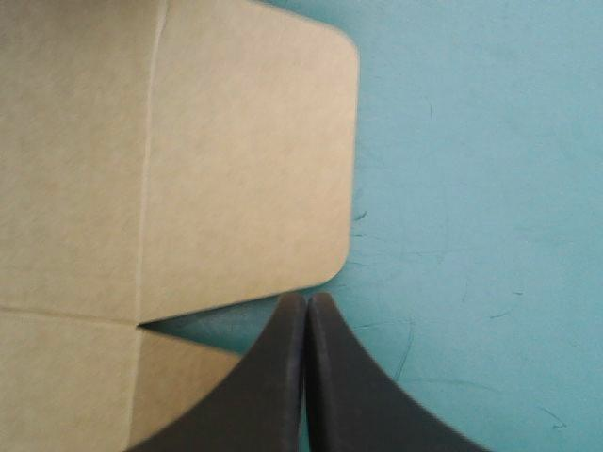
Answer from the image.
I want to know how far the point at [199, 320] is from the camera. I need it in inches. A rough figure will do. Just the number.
9
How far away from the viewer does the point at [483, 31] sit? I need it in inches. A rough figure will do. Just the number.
11
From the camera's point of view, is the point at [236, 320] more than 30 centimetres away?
no
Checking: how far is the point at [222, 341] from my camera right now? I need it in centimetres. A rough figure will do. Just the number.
23
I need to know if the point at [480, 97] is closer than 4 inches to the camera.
no
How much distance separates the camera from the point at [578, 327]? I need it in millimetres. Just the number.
233
